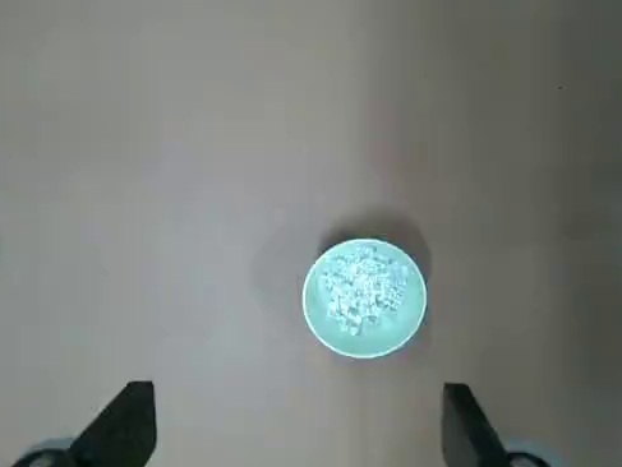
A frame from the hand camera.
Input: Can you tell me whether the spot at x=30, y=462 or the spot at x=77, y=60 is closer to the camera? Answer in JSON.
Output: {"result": "spot at x=30, y=462"}
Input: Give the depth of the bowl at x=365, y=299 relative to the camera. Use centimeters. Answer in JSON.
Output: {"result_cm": 57.0}
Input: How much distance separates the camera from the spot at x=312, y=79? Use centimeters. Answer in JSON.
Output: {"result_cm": 55.2}
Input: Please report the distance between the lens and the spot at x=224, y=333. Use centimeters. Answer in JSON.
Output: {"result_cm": 60.5}
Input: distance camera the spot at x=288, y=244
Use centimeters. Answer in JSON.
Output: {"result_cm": 58.4}
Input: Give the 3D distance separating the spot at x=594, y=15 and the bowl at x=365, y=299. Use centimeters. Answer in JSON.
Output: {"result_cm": 40.3}
